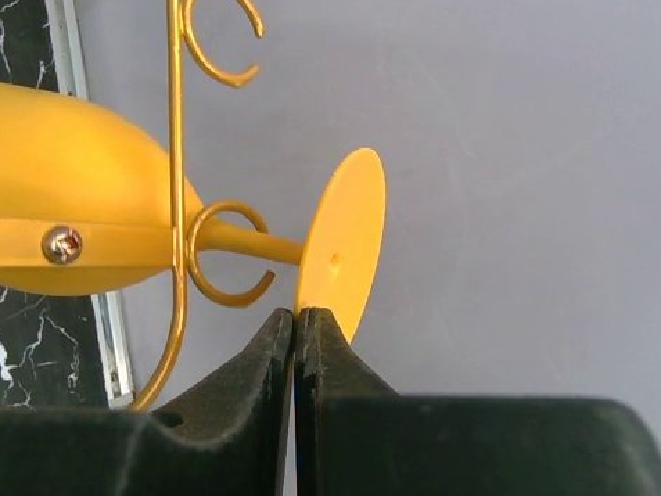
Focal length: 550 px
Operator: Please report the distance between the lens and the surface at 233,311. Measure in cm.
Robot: Approximately 44.1 centimeters.
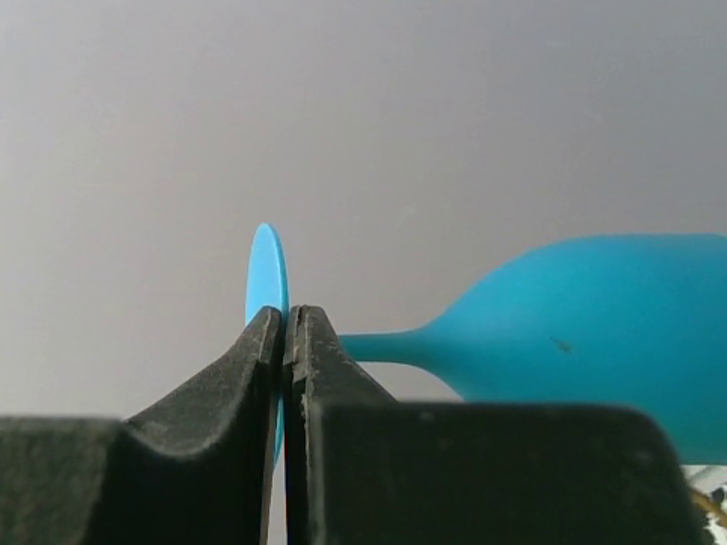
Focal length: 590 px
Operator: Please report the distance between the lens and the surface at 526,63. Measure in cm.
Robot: Approximately 37.9 centimeters.
